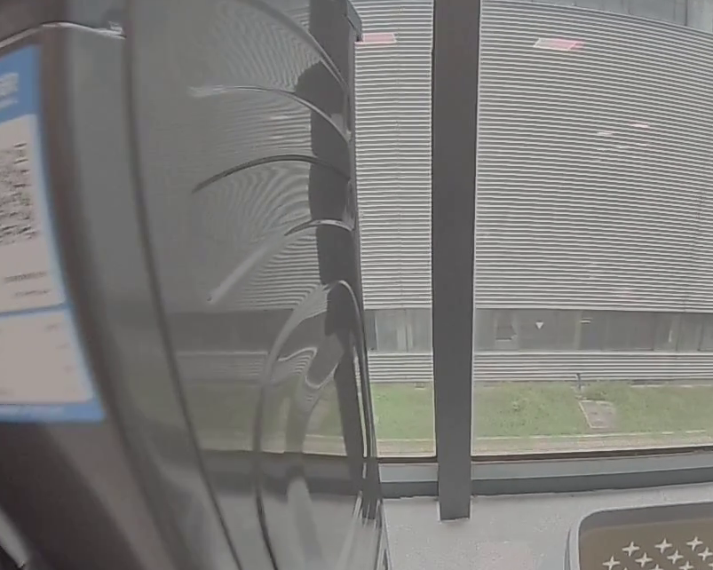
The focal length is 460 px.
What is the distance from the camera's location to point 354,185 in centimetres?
48.0

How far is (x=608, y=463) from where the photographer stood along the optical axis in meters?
0.893

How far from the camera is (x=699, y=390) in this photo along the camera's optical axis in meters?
0.865

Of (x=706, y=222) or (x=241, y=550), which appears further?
(x=706, y=222)

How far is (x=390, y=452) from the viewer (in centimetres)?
100.1

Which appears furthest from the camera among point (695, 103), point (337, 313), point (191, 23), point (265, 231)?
point (695, 103)

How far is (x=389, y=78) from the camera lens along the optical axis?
817 millimetres

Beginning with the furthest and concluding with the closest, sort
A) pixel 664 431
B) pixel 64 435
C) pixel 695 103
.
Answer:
pixel 664 431 > pixel 695 103 > pixel 64 435

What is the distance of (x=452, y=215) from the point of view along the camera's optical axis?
72.9 cm

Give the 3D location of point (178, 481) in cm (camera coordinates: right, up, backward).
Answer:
(-6.7, -6.7, -15.8)

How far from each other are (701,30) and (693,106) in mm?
162

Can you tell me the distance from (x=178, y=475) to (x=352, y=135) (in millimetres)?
386

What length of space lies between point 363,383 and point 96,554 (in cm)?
35.0

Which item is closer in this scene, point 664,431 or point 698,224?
point 698,224

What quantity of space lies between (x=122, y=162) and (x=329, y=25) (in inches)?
11.44

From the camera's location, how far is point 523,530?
2.610ft

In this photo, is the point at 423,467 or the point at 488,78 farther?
the point at 423,467

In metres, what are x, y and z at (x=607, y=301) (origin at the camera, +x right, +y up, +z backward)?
(0.511, -0.019, -0.868)

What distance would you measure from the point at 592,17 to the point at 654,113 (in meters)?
0.219

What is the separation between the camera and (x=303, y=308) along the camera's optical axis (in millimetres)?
313

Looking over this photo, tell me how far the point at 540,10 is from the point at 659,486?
105.2 cm

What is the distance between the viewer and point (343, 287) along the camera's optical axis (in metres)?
0.424

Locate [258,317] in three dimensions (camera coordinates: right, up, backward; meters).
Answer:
(-0.050, -0.016, -0.243)
